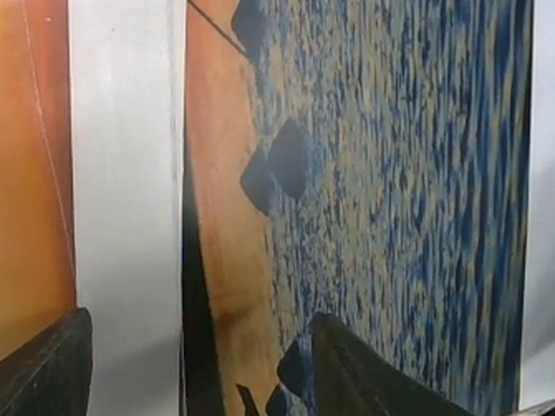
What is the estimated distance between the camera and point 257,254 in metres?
0.16

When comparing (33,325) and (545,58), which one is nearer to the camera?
(33,325)

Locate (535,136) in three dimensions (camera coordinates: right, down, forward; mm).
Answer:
(73, -20, 189)

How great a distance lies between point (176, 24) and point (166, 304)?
0.215ft

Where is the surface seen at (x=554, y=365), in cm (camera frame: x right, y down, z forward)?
(9.1, 5.2, 21.8)

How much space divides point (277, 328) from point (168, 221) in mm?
44

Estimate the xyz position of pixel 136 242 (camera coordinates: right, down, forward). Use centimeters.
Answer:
(-3.3, 0.8, 15.1)

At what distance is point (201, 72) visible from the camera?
0.15 metres

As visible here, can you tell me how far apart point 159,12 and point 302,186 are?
2.12 inches

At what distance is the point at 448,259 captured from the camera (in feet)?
0.62

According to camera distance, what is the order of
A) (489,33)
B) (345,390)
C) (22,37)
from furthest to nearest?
(489,33) → (22,37) → (345,390)

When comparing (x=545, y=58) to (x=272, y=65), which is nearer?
(x=272, y=65)

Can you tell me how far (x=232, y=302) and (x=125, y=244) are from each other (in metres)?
0.03

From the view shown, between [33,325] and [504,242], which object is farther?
[504,242]

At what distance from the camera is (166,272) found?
0.16 meters

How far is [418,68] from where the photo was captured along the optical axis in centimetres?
16.9

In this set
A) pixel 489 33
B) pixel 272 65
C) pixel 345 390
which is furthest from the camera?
pixel 489 33

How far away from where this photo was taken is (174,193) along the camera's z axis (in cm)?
15.2

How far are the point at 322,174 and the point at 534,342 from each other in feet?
0.32

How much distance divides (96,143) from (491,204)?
4.40 inches

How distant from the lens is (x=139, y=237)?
0.15 metres

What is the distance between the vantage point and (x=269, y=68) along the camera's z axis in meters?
0.15

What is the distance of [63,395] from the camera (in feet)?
0.38
